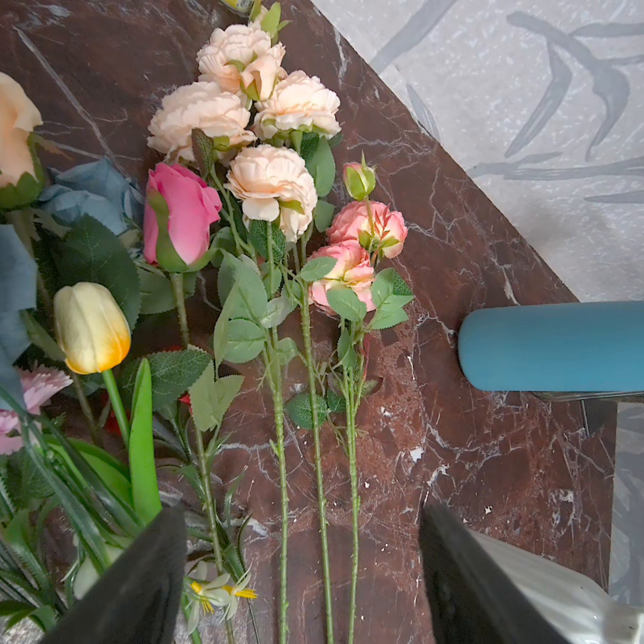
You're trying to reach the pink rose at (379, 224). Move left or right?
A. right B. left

A.

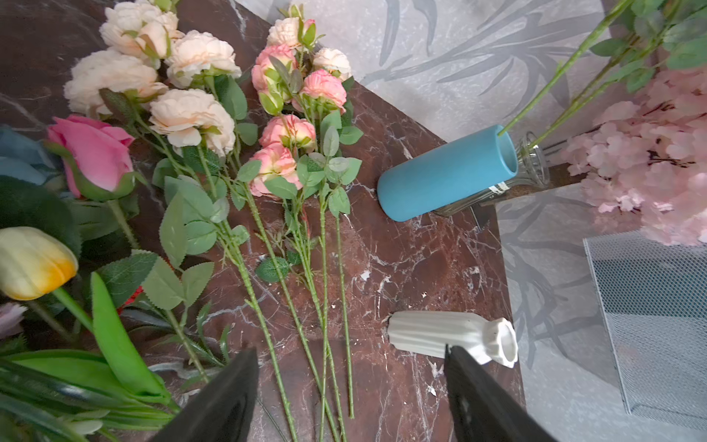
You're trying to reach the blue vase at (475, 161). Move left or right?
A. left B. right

B.

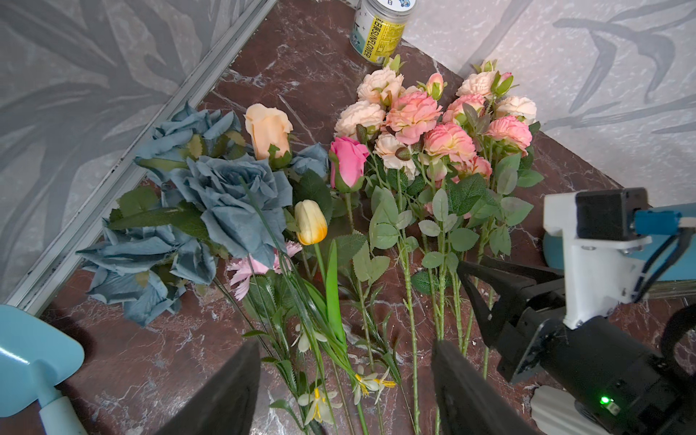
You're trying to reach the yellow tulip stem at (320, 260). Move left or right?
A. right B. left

B.

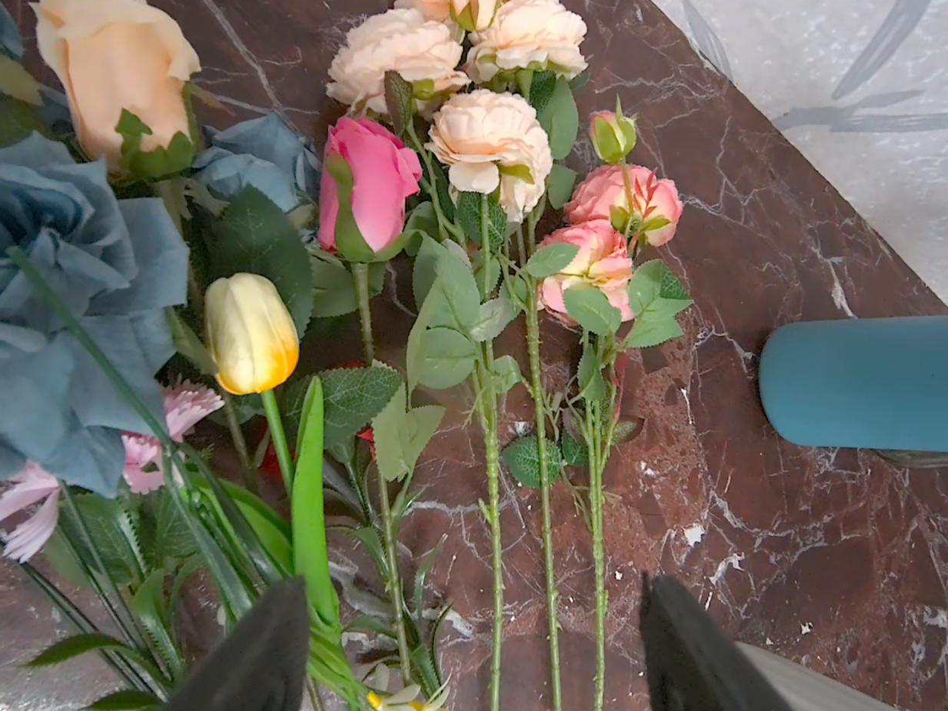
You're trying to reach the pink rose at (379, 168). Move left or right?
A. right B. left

B.

